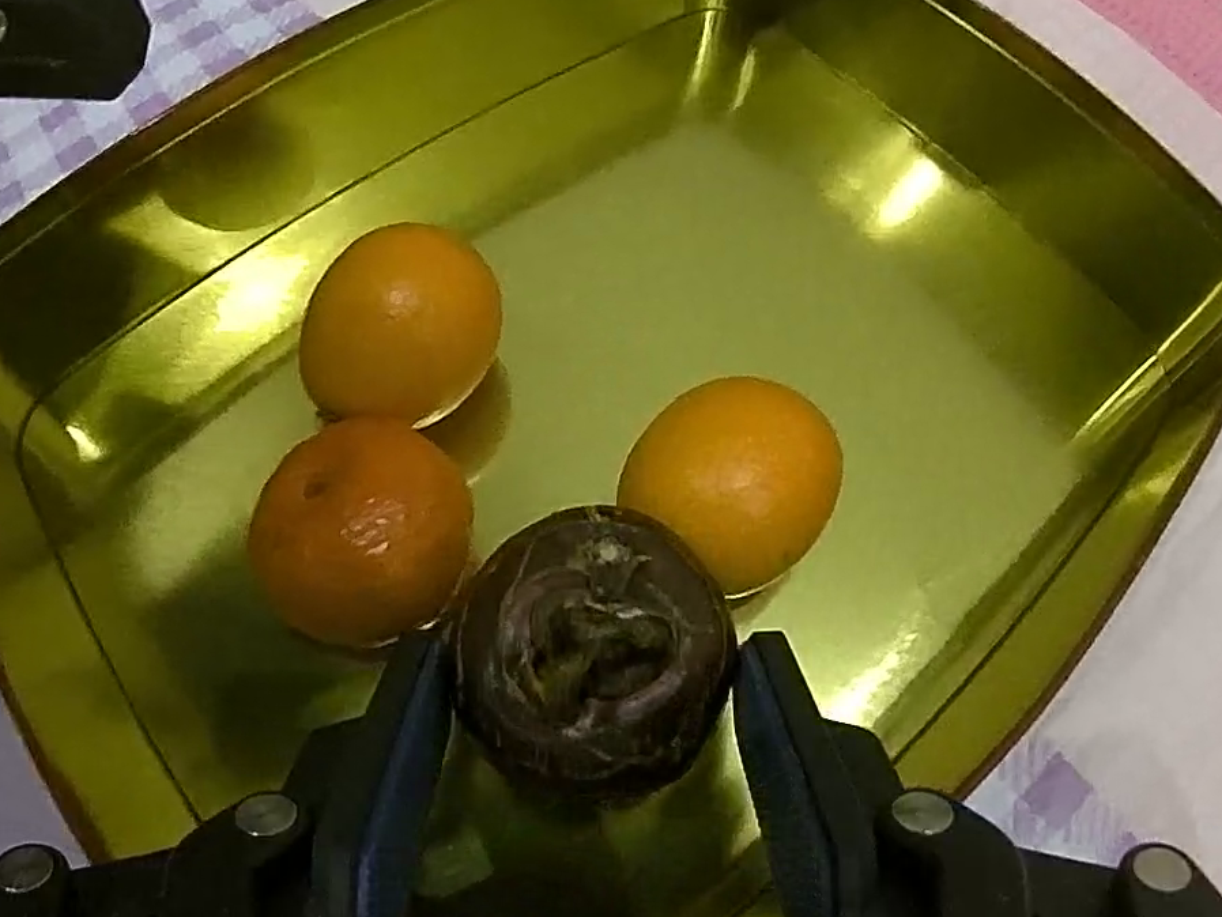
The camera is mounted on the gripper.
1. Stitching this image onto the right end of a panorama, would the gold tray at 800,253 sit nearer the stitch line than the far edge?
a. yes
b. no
b.
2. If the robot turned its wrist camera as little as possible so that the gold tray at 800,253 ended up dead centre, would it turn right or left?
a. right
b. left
a.
